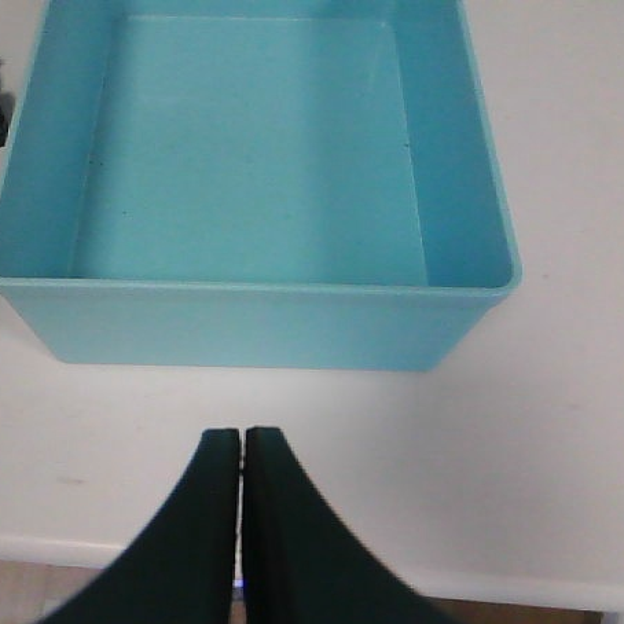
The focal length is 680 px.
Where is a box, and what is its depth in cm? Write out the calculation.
Pixel: (257, 287)
Edge pixels: (0, 185), (500, 185)
Span in the image = 500 - 0 = 500 px
Real span ≈ 23.2 cm
Depth = focal length * real span / span in the image = 680 * 23.2 / 500 = 31.6 cm
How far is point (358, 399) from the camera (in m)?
0.373
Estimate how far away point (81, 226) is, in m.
0.424
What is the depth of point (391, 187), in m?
0.442
